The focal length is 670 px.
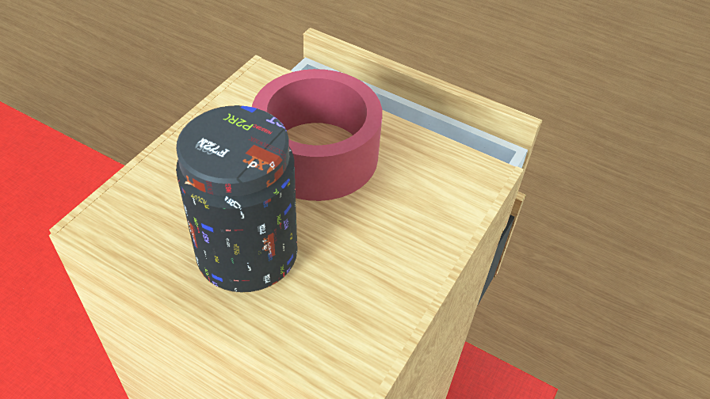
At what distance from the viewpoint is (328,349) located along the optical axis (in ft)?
1.410

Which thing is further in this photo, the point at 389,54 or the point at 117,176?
the point at 389,54

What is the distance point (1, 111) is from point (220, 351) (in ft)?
3.438

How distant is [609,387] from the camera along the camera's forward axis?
193.4 cm

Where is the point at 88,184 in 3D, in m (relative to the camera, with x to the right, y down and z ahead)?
(-0.464, -0.027, 1.166)

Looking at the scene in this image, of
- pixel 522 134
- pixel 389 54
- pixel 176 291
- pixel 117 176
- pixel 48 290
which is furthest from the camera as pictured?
pixel 389 54

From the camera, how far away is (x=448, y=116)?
63.8cm

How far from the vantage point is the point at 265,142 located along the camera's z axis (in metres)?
0.391

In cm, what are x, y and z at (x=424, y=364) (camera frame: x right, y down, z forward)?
(5.3, 12.7, 51.3)

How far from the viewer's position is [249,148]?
0.387 m

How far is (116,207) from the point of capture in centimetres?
49.9

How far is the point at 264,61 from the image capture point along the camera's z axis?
62.1 cm

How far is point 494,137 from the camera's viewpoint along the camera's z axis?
622mm

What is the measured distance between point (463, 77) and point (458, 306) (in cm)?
239.4

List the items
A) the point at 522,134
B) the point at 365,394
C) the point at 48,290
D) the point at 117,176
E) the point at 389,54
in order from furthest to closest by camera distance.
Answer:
the point at 389,54 → the point at 48,290 → the point at 522,134 → the point at 117,176 → the point at 365,394

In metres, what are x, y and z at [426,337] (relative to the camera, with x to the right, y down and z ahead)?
(0.049, 0.095, 0.460)

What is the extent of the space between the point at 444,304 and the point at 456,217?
7.2 centimetres

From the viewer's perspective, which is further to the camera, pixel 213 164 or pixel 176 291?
pixel 176 291

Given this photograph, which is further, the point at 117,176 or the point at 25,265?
the point at 25,265

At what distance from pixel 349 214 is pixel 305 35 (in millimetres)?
244

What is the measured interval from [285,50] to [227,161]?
2615mm

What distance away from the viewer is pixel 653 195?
2.437 metres

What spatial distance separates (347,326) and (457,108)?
0.883ft
